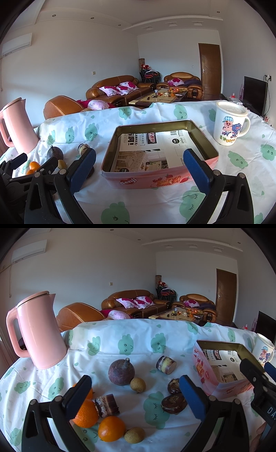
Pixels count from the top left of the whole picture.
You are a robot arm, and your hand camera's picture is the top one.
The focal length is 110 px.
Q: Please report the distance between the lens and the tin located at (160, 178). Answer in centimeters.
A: approx. 14.0 centimeters
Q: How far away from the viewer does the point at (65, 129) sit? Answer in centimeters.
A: approx. 31.3 centimeters
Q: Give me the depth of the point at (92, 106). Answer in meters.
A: approx. 1.297 meters
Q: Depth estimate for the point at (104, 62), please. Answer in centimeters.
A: approx. 276.5 centimeters
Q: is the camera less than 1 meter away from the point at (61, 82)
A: nope
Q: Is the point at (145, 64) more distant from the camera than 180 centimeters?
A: yep
